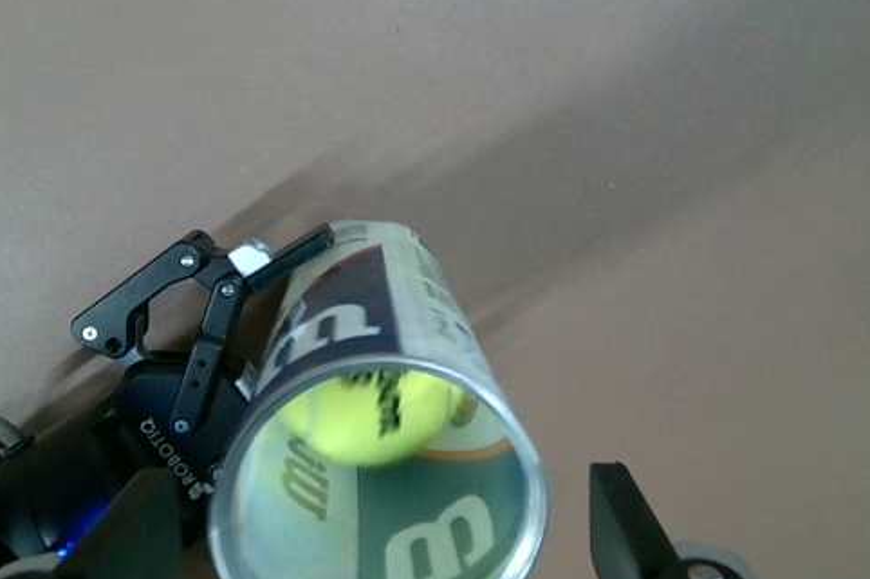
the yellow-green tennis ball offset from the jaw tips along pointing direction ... 5 centimetres.
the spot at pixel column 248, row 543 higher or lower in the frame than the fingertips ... Lower.
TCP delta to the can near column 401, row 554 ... Right: 0 centimetres, down: 4 centimetres, forward: 3 centimetres.
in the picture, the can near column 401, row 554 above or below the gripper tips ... Below.
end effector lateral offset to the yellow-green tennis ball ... Left: 1 centimetre.
